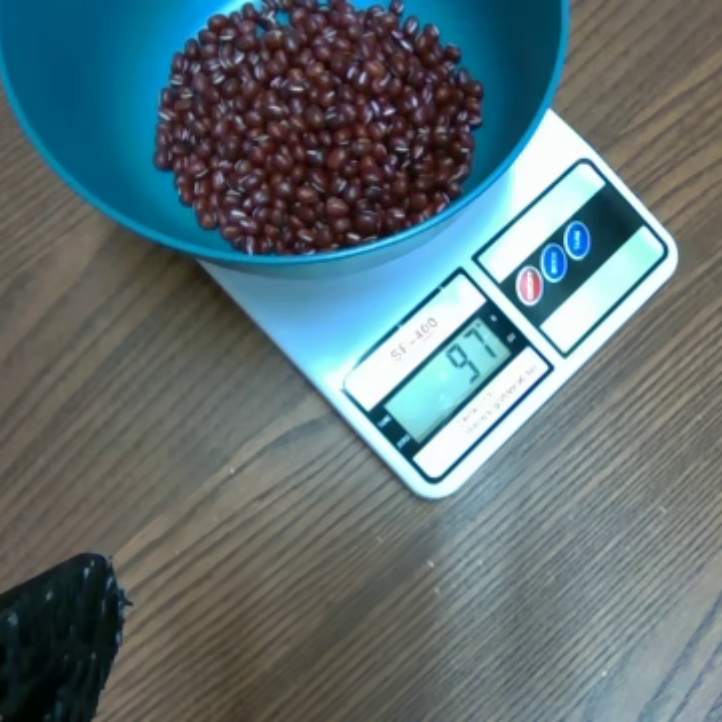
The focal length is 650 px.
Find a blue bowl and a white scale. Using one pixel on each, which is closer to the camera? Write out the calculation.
Blue bowl: pixel (85, 51), depth ~ 21.4 cm
White scale: pixel (438, 341), depth ~ 25.7 cm
Compare the depths: 21.4 < 25.7
Answer: blue bowl
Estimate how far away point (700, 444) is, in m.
0.28
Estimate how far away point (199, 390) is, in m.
0.27
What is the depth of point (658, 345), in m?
0.28
